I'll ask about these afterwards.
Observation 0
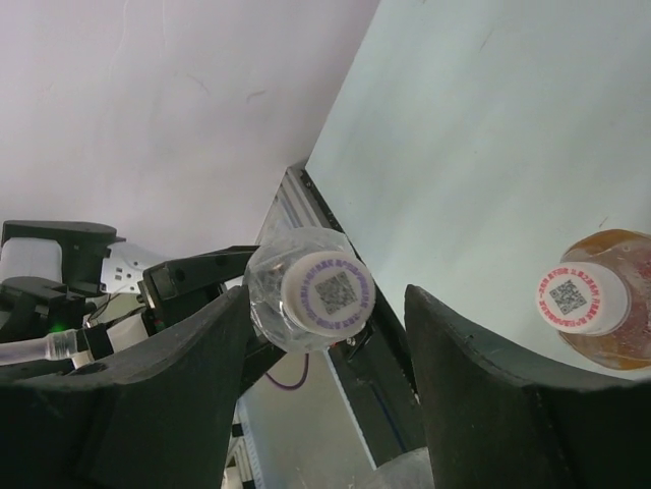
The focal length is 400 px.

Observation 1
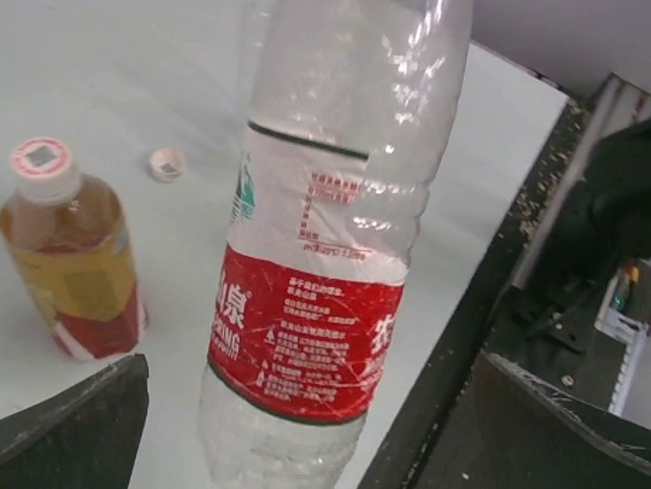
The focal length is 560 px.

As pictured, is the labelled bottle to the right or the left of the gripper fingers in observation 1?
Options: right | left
left
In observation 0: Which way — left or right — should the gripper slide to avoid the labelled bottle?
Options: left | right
left
